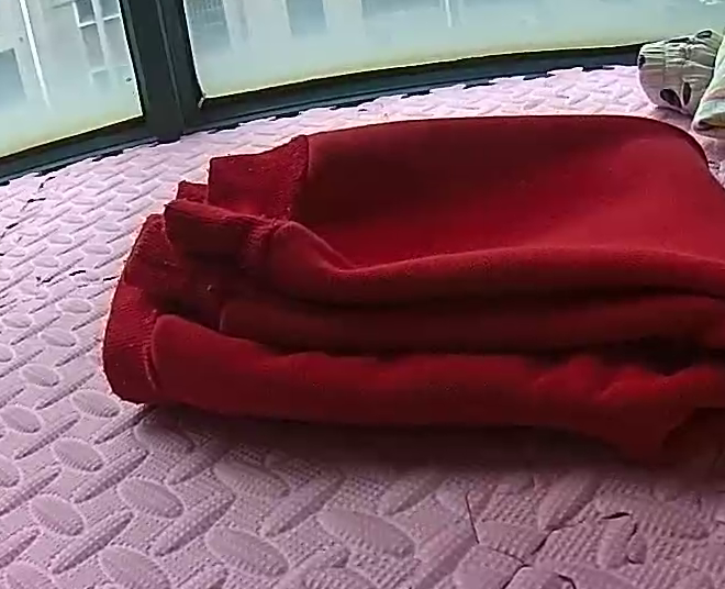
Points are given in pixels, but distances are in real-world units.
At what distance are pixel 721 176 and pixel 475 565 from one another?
0.341 meters

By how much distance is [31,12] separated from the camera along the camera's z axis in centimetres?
72.8

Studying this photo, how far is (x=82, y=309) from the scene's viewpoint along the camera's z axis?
43.5cm

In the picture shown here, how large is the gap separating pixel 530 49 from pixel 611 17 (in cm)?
9.1

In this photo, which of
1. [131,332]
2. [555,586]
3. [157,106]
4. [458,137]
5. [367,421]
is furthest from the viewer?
[157,106]

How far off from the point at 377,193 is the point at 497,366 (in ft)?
0.336

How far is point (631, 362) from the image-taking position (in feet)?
0.814

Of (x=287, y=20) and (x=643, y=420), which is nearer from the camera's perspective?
(x=643, y=420)

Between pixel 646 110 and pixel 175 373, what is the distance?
1.488ft

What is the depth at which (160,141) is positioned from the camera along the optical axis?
0.753 metres

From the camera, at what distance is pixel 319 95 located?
763 mm

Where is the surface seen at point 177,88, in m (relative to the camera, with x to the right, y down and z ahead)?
(-0.174, -0.195, 0.738)

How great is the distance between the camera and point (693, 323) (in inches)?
9.41

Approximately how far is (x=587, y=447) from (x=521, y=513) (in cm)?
3.8

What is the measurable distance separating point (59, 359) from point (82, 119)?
1.527 ft

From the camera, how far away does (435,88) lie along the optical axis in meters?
0.743

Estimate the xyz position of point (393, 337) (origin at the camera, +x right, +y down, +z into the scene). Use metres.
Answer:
(0.010, 0.014, 0.274)

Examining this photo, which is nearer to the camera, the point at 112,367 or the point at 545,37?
the point at 112,367

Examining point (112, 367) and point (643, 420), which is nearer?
point (643, 420)

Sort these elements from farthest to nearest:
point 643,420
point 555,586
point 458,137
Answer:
point 458,137 > point 643,420 > point 555,586

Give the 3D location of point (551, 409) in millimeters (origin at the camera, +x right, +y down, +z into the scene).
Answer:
(59, 35, 249)

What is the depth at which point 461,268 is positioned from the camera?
26.9cm

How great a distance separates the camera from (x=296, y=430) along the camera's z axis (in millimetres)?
297
